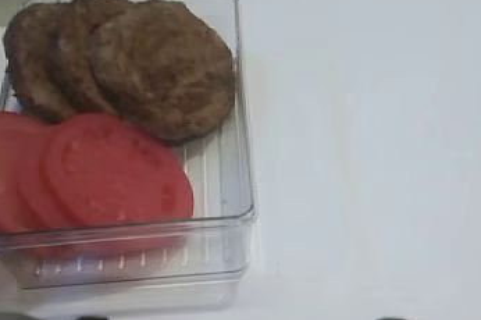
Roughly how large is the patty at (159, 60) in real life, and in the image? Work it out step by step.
Physical size ≈ 8.2 cm
Edge pixels: (122, 12), (212, 130)
Size in pixels = sqrt((212 - 122)^2 + (130 - 12)^2) = 148 px
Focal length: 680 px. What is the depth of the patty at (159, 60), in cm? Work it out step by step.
Depth = focal length * physical size / size in pixels = 680 * 8.2 / 148 = 37.7 cm
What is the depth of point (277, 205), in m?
0.375
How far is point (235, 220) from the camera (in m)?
0.307
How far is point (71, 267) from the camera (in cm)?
33.6
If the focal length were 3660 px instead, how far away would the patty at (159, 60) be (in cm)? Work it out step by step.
Depth = focal length * physical size / size in pixels = 3660 * 8.2 / 148 = 202.8 cm
